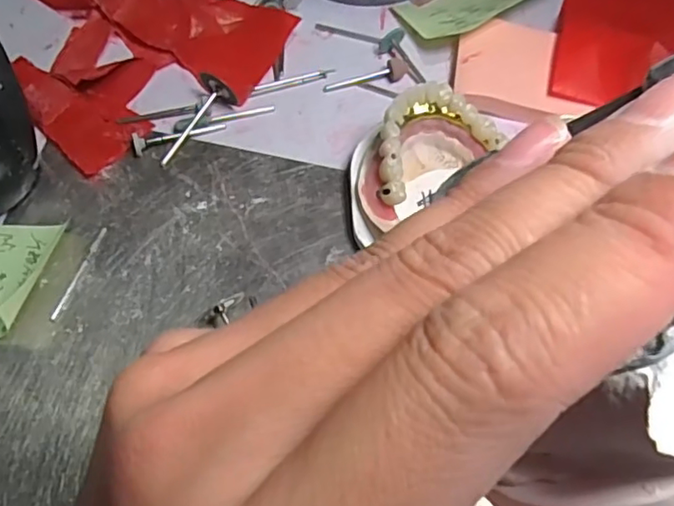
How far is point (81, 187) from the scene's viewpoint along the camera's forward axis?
0.835 ft

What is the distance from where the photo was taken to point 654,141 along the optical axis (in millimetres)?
86

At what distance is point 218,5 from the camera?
29.9cm

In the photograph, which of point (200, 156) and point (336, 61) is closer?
point (200, 156)

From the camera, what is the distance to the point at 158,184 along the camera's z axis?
0.844 feet

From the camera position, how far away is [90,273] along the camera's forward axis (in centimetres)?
23.6

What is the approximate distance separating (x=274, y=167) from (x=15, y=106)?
0.108 m

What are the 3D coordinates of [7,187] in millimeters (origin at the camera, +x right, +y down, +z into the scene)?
(-135, -27, 236)

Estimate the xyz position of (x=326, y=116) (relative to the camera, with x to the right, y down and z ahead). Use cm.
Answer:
(-0.5, -6.5, 28.2)

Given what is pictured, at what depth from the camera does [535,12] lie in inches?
12.71

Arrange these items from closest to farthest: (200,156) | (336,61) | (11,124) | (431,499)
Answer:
(431,499) → (11,124) → (200,156) → (336,61)

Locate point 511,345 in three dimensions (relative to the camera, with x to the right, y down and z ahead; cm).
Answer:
(1.9, 1.0, 6.6)

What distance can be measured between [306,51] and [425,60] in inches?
2.36

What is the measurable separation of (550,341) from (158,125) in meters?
0.242

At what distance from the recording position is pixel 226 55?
0.957 feet

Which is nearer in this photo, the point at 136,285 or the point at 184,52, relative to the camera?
the point at 136,285

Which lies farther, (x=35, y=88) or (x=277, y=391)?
(x=35, y=88)

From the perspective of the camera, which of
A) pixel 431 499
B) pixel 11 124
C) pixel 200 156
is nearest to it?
pixel 431 499

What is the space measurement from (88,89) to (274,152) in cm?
9.6

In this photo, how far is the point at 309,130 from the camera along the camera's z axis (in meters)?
0.278

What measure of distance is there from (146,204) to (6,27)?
0.133 metres

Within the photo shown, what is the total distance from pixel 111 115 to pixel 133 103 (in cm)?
1.2

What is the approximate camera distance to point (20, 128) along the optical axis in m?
0.232
